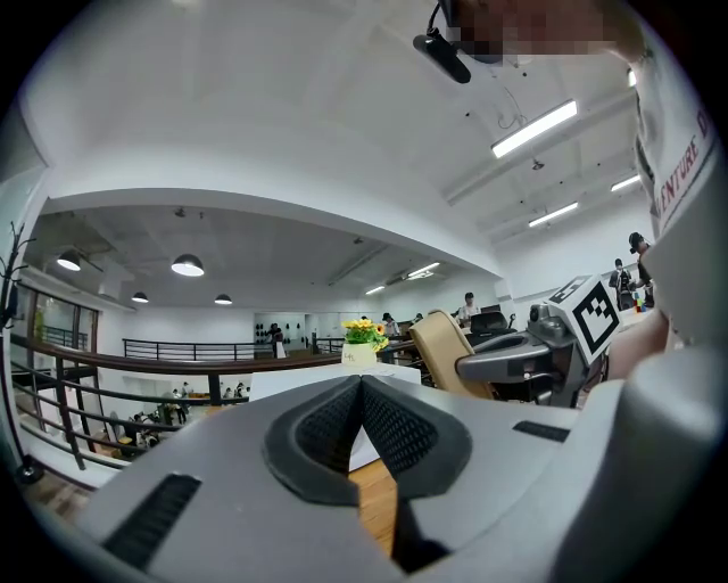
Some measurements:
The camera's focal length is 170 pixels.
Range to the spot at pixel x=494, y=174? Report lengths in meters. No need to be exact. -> 2.13m.
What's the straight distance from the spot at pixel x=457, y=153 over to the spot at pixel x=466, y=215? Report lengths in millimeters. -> 1568mm.
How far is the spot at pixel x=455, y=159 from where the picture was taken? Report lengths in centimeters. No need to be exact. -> 217cm.
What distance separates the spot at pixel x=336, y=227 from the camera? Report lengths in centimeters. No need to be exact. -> 159cm.
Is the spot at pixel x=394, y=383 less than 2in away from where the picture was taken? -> Nope.
